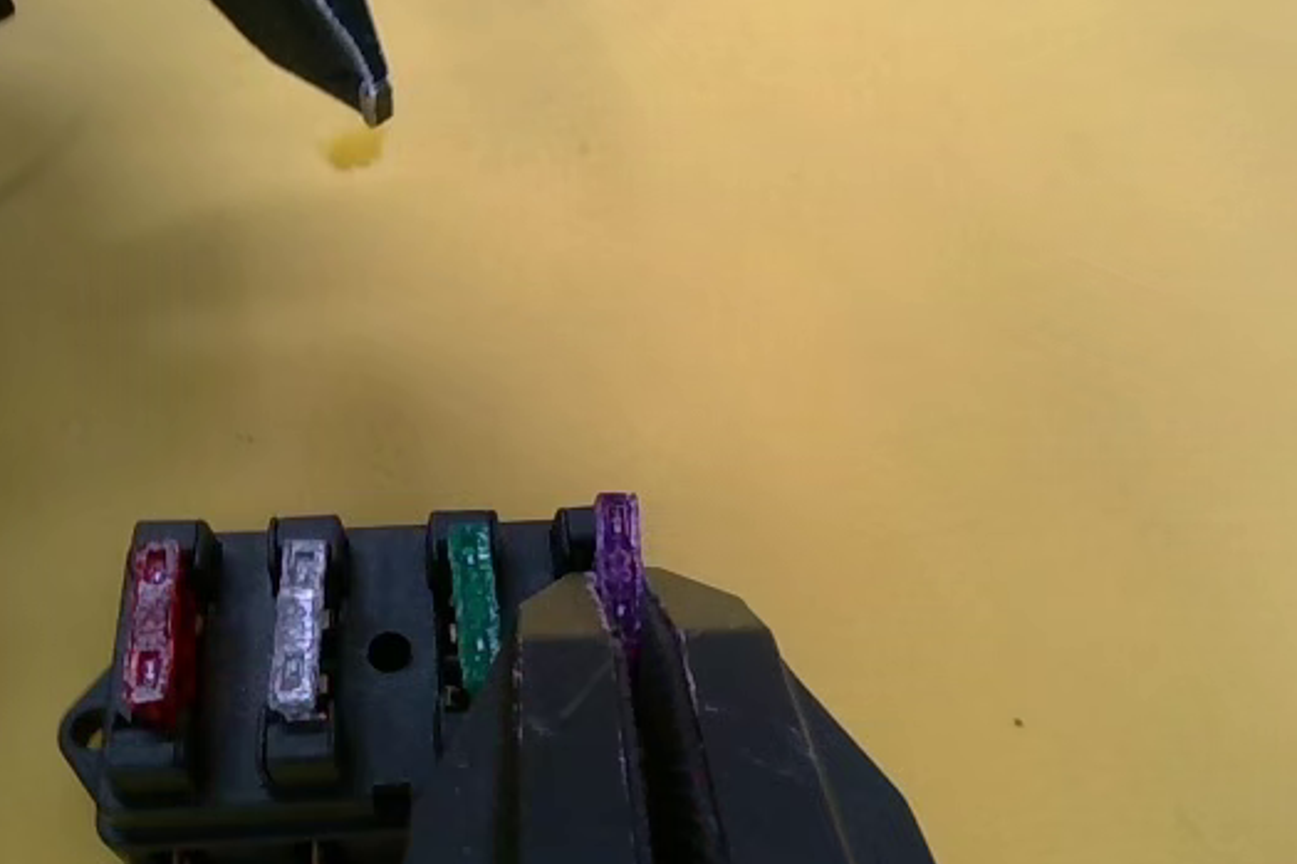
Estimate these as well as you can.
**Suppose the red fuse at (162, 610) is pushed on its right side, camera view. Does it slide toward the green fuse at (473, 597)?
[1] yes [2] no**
2

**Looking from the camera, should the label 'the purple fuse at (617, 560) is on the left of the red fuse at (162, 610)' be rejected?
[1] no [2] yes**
2

